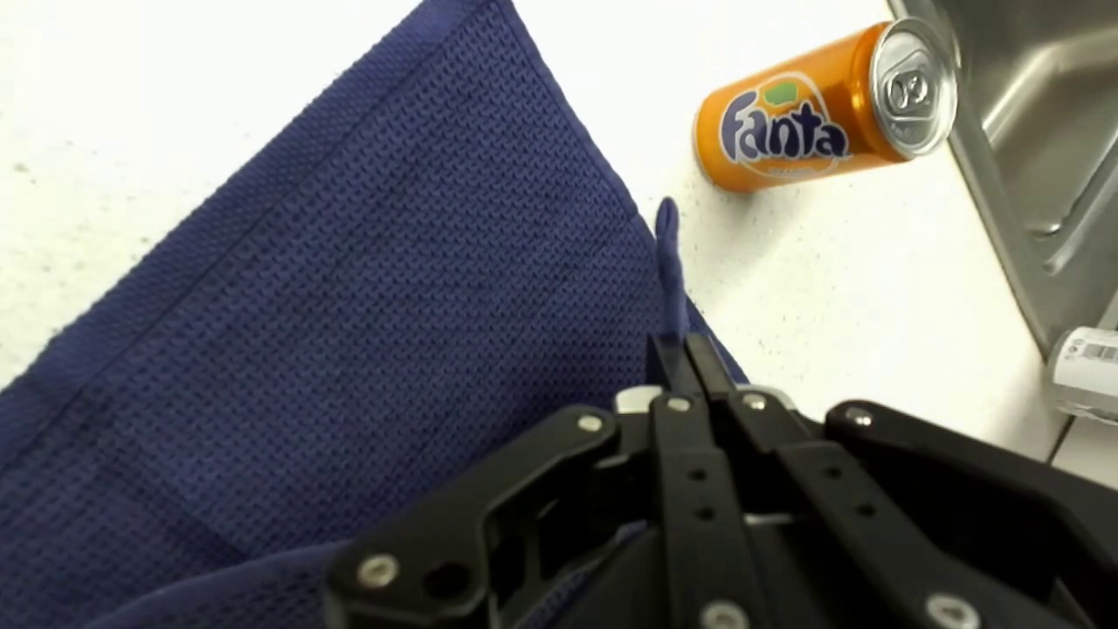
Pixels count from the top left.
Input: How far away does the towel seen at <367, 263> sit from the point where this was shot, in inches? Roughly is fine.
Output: 10 in
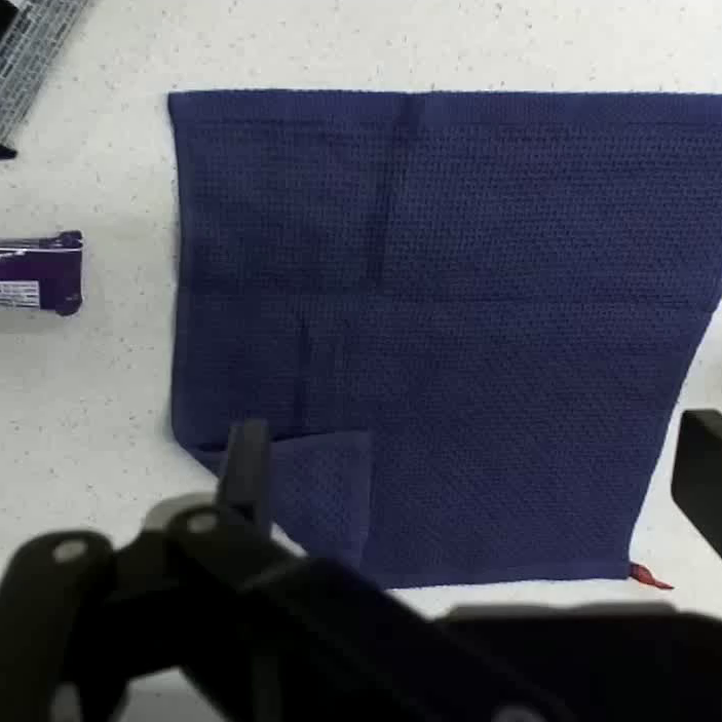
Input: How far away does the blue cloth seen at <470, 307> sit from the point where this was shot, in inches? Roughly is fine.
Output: 18 in
